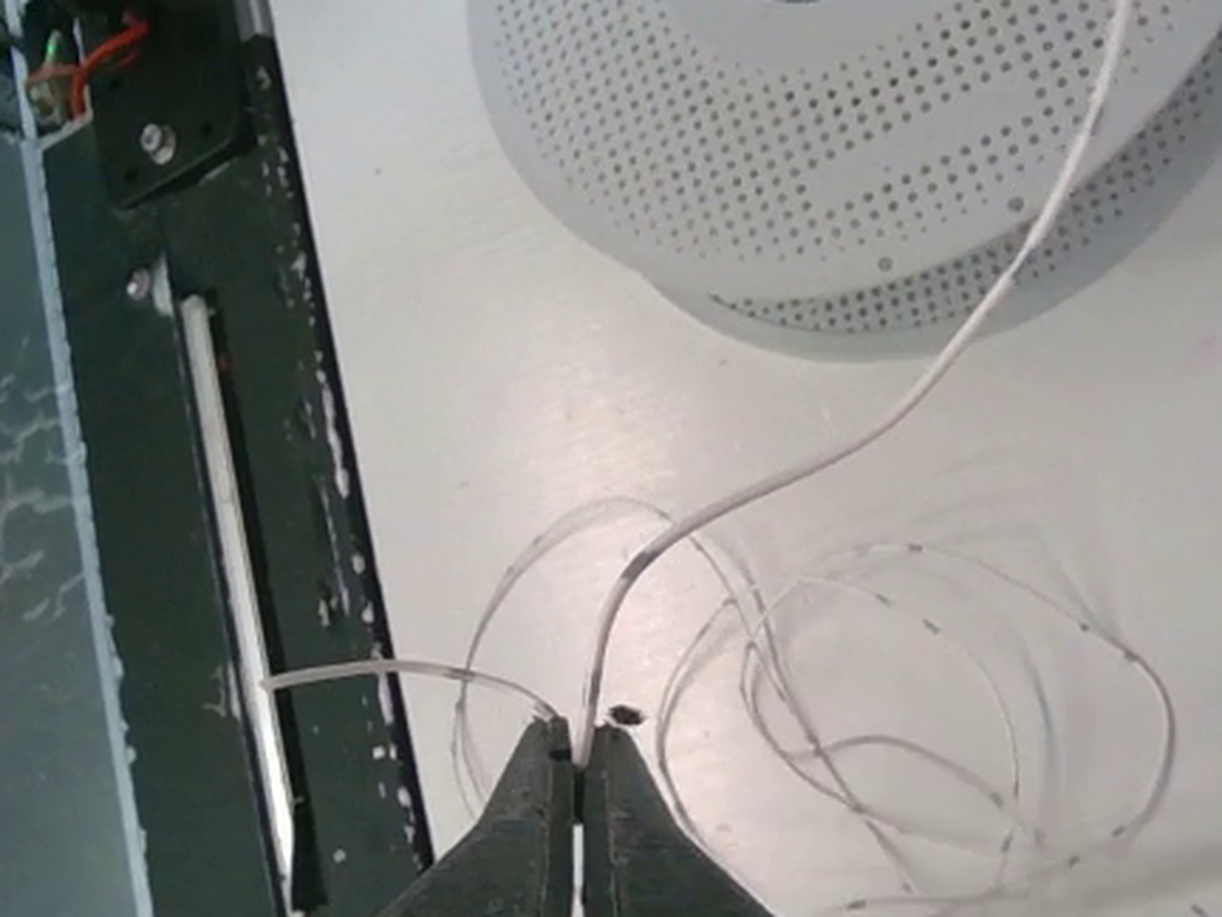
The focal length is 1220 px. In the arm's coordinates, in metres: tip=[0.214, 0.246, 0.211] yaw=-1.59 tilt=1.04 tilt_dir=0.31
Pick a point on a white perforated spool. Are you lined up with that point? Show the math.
White perforated spool: pixel (779, 145)
Where the gripper would land if lowered straight down: (947, 720)
Gap right in the image ≈ -0.022 m
Gap up in the image ≈ 0.136 m
Image right, in the arm's axes = (cos(yaw), sin(yaw)) = (cos(-1.59), sin(-1.59)) = (-0.019, -1.000)
Image up, in the arm's axes = (-sin(yaw), cos(yaw)) = (1.000, -0.019)
Move = gap right * image right + gap up * image up = -0.022 * (-0.019, -1.000) + 0.136 * (1.000, -0.019) = (0.136, 0.019) m
New position = tip + move = (0.214, 0.246) + (0.136, 0.019) = (0.350, 0.265) m
Distance to move = sqrt(0.136^2 + 0.019^2) = 0.137 m
Lined up (within 0.02 m)? 0.137 >= 0.02, so no
